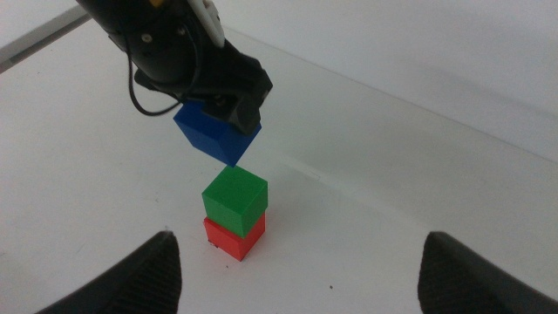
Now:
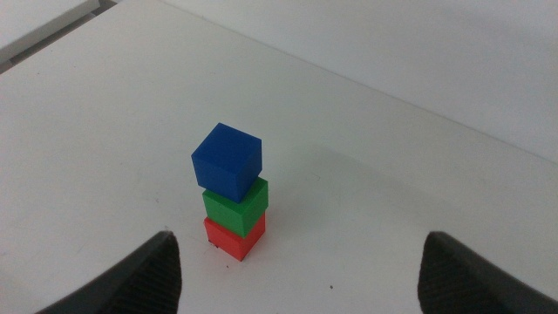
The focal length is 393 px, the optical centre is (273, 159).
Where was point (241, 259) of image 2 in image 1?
[241, 259]
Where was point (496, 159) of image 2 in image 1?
[496, 158]
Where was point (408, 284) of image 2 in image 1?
[408, 284]
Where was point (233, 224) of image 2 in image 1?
[232, 224]
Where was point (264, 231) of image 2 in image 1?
[264, 231]
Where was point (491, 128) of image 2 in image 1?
[491, 127]
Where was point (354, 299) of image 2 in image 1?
[354, 299]
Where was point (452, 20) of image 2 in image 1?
[453, 19]
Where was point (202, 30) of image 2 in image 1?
hidden
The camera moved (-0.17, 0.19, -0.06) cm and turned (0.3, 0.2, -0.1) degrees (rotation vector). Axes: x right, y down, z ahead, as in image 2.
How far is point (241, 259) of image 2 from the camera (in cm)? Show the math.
Same point in image 1: (241, 259)
Lens distortion: small
Corrected for the turn = (241, 259) rotated by (-0.3, -0.2, 0.1) degrees = (239, 261)
Parallax in x = 239 - 241 = -2 px, too small to triangulate
Estimated depth ~ 45.8 cm
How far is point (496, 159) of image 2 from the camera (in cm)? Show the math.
Same point in image 1: (496, 158)
Lens distortion: small
Corrected for the turn = (496, 158) rotated by (-0.3, -0.2, 0.1) degrees = (494, 160)
Parallax in x = 494 - 496 = -2 px, too small to triangulate
Estimated depth ~ 58.3 cm
